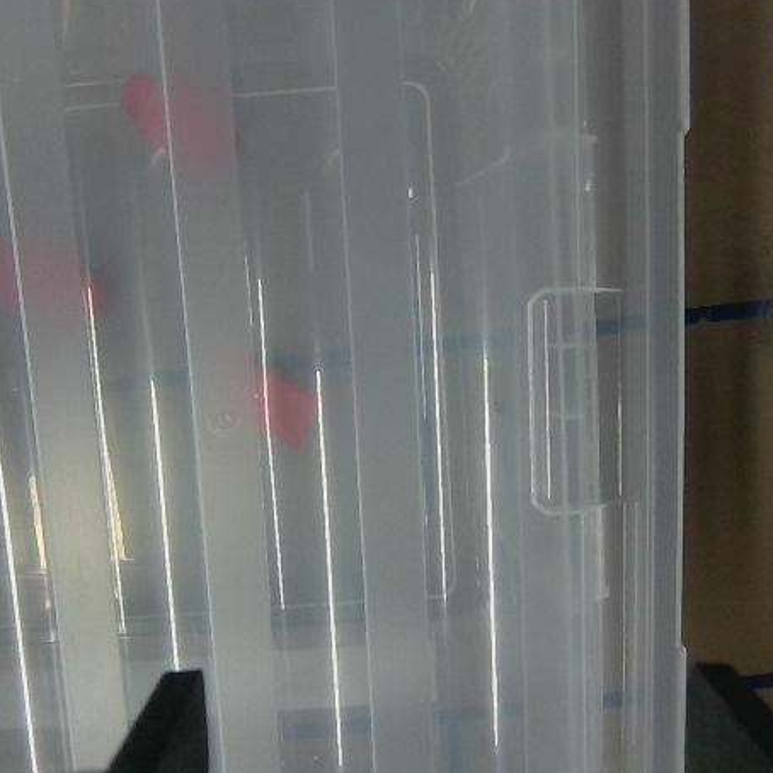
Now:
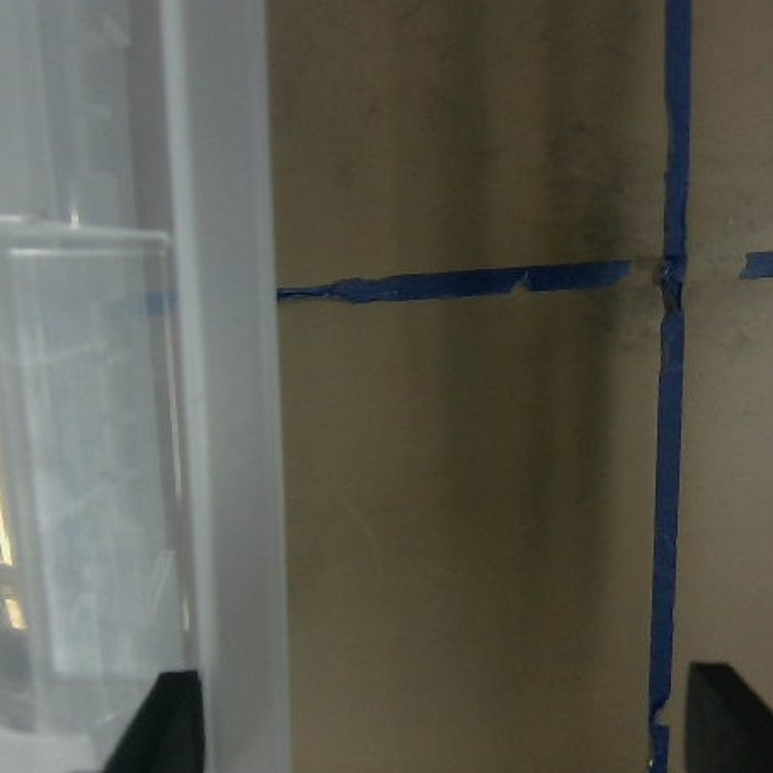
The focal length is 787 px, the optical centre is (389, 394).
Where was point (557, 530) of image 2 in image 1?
[736, 483]
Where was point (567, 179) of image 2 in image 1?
[732, 249]
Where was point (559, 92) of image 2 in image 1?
[725, 196]
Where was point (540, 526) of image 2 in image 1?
[724, 481]
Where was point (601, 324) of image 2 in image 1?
[759, 341]
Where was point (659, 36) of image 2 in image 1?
out of view
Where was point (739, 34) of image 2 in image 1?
out of view
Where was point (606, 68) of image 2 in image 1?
[754, 179]
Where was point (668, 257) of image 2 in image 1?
out of view
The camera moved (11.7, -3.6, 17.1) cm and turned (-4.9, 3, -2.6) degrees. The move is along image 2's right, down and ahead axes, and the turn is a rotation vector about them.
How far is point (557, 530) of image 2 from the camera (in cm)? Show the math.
Match in image 1: (736, 483)
Lens distortion: small
Without the rotation = (736, 483) rotated by (4.9, -3, 2.6) degrees = (683, 428)
Disparity in x = 683 − 557 = 126 px
Pixels from centre = 683 − 389 = 294 px
Depth = (focal length × move right − pixels from centre × move ahead) ÷ disparity = (787 × 11.7 − 294 × 17.1) ÷ 126 = (9207.9 − 5027.4) ÷ 126 = 4180.5 ÷ 126 = 33.2 cm
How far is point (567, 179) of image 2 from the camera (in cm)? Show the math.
Match in image 1: (732, 249)
Lens distortion: small
Without the rotation = (732, 249) rotated by (4.9, -3, 2.6) degrees = (698, 197)
Disparity in x = 698 − 567 = 131 px
Pixels from centre = 698 − 389 = 309 px
Depth = (focal length × move right − pixels from centre × move ahead) ÷ disparity = (787 × 11.7 − 309 × 17.1) ÷ 131 = (9207.9 − 5283.9) ÷ 131 = 3924 ÷ 131 = 30.0 cm
